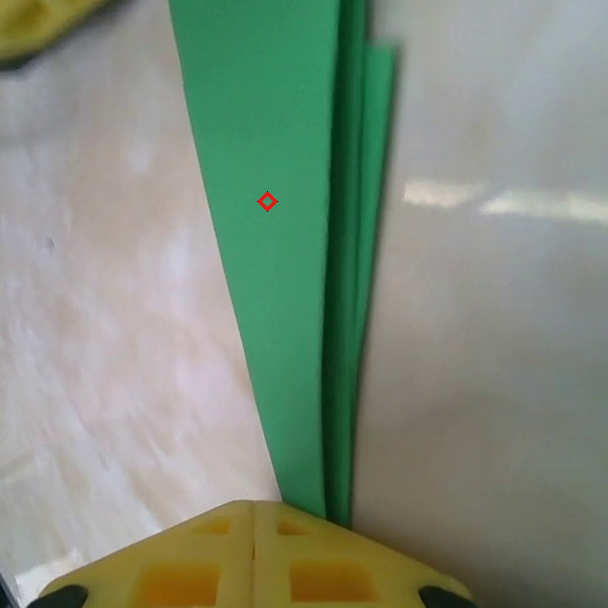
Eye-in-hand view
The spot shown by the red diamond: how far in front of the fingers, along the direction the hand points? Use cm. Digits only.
1.4
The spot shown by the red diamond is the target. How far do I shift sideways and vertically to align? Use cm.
right 0.2 and up 5.4
